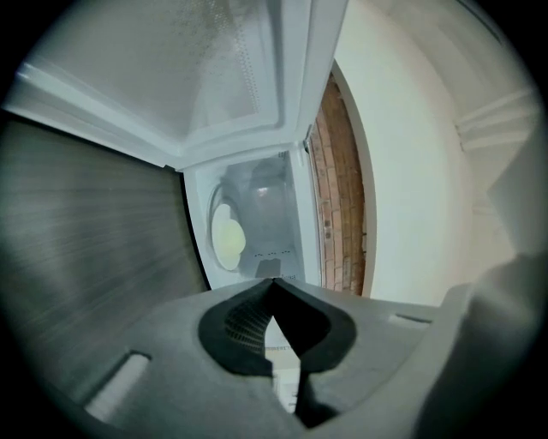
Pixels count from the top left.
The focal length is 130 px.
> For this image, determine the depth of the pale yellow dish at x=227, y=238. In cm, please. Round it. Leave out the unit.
29
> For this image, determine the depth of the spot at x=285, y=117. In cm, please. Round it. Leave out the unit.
13
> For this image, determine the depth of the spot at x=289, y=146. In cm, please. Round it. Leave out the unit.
20
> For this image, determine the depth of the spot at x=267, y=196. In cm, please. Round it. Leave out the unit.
48
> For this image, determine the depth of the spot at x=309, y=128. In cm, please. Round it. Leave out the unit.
15
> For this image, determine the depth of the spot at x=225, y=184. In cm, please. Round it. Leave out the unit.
34
